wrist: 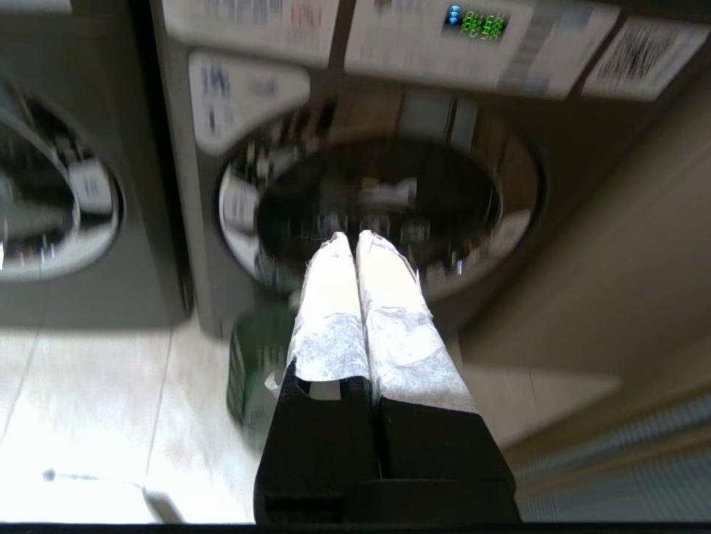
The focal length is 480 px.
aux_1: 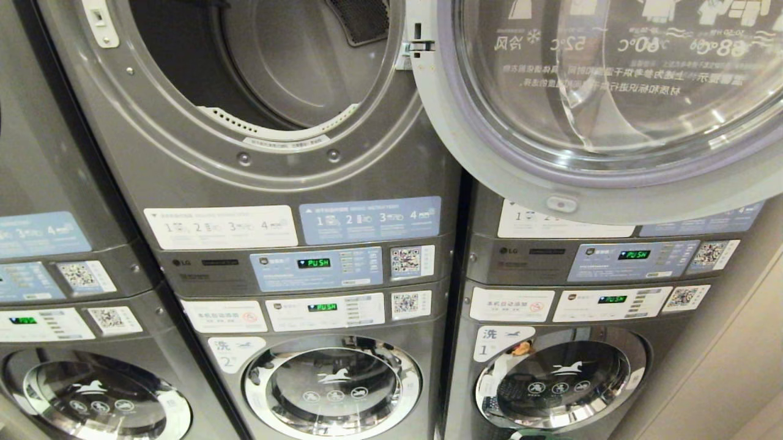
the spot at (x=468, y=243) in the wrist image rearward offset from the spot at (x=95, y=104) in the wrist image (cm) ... 27.0
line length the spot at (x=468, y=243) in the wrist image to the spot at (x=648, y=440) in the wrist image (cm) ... 42.0
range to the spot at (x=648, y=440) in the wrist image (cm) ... 56.5
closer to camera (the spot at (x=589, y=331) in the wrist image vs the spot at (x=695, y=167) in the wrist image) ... spot at (x=695, y=167) in the wrist image
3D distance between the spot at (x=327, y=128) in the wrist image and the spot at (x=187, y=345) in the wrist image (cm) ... 78.4
